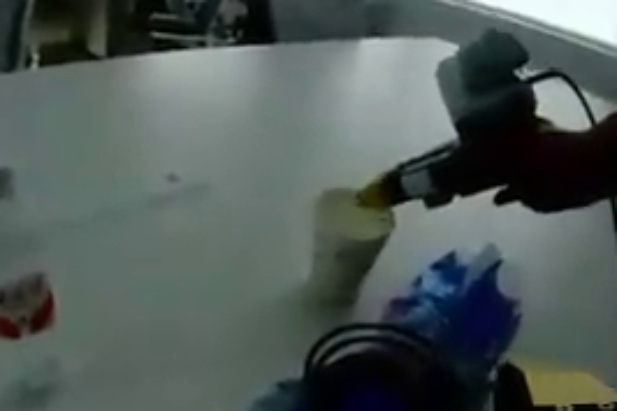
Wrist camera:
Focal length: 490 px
In the real world, the longest dimension of the paper cup at <353, 233> is about 9.0 cm.
